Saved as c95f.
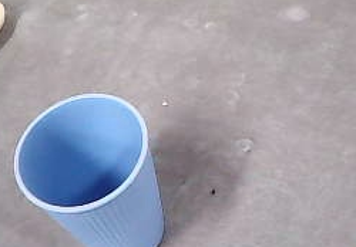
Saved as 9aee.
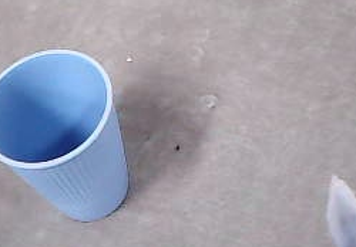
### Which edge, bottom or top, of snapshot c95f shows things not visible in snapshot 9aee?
top

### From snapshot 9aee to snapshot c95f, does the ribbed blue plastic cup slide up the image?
no

